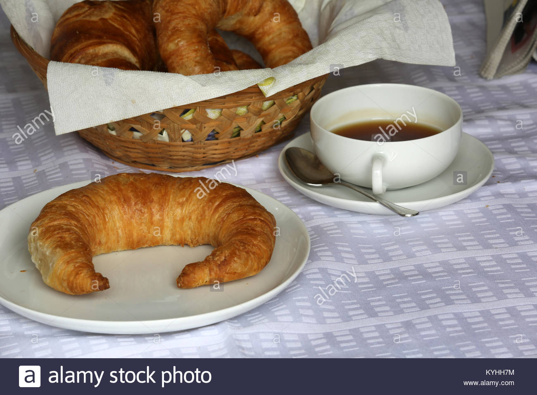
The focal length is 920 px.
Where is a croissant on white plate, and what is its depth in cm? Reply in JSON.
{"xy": [137, 222], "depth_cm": 57.1}
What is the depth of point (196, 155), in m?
0.664
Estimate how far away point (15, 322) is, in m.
0.532
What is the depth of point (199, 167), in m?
0.679
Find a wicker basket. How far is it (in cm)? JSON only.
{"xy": [180, 122], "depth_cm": 62.9}
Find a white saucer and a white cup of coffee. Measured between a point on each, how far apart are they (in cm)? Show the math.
White saucer: at (409, 196), depth ≈ 62.5 cm
White cup of coffee: at (391, 143), depth ≈ 60.3 cm
Difference in the image plane ≈ 3.8 cm
Depth difference = 62.5 − 60.3 = 2.2 cm
Distance = √(difference in the image plane² + depth difference²) = √(3.8² + 2.2²) = 4.4 cm
